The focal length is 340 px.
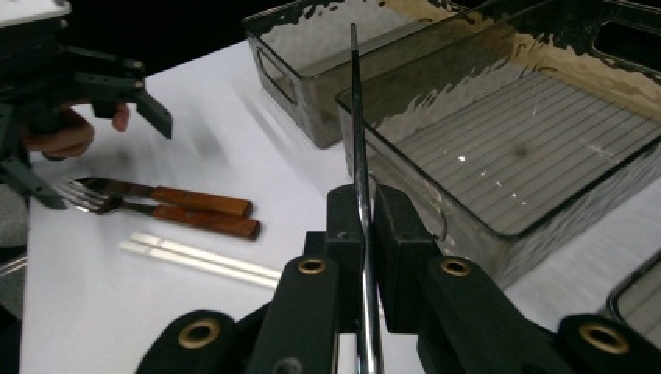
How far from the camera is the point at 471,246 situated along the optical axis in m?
0.174

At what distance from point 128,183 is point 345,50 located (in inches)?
11.68

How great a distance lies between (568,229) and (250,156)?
258mm

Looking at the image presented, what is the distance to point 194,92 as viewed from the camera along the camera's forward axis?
42.1 cm

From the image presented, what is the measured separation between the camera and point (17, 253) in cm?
113.4

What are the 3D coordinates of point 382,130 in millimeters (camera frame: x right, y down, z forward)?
(45, -49, 288)

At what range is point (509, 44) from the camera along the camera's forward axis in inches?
12.03

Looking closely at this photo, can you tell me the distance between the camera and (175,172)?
1.072ft

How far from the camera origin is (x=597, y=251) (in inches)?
8.51

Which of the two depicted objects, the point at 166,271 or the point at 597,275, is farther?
the point at 166,271

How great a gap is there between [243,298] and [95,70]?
8.67 inches

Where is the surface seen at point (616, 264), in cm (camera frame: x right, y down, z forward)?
(17.9, 4.7, 20.9)

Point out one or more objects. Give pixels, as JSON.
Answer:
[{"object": "chopstick", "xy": [357, 133]}]

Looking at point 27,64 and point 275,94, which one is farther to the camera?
point 275,94

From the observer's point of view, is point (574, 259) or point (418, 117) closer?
point (574, 259)

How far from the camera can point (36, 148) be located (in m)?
0.287

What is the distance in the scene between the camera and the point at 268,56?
315 millimetres
